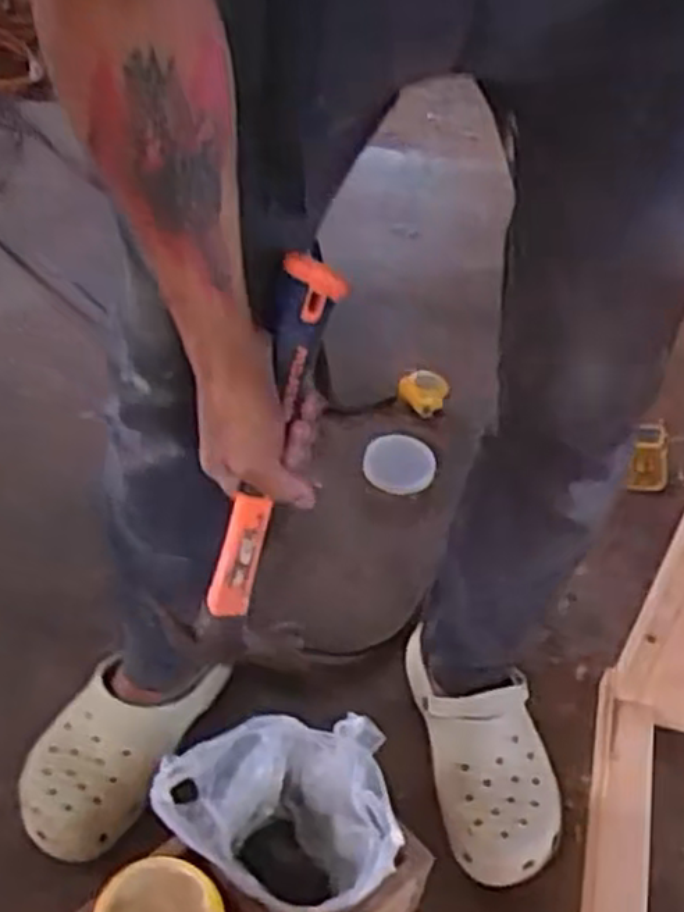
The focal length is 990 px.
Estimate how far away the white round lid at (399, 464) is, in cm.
129.0
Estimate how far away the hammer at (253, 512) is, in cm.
68.8
